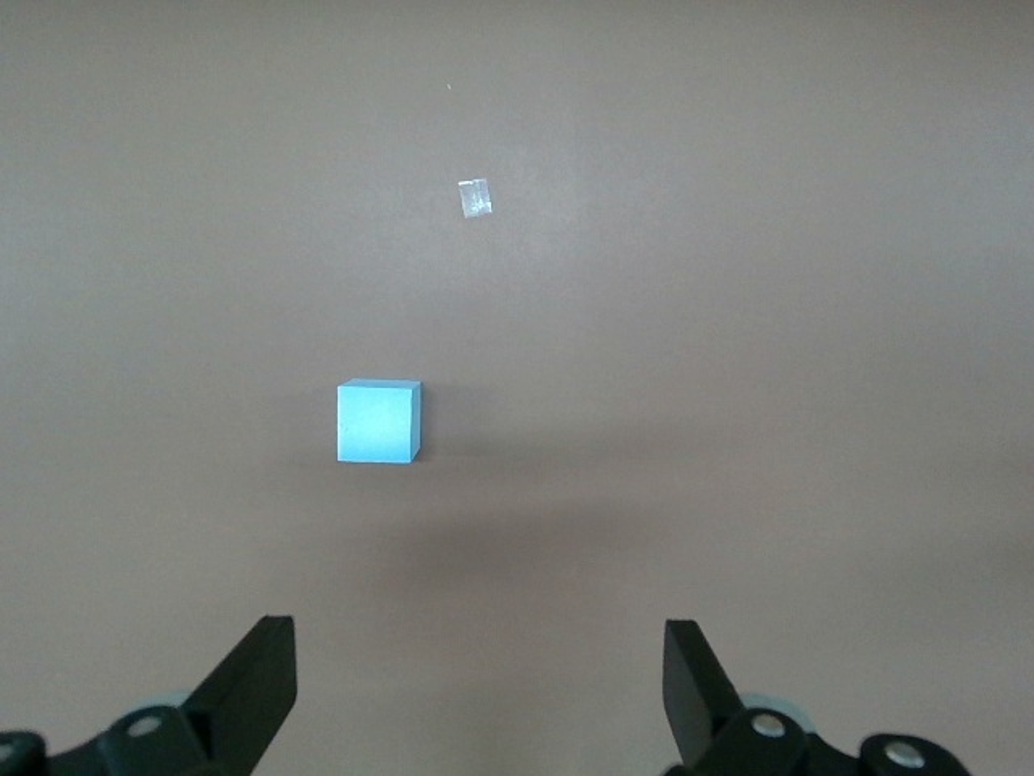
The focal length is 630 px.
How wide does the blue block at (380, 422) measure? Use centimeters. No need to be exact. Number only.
7
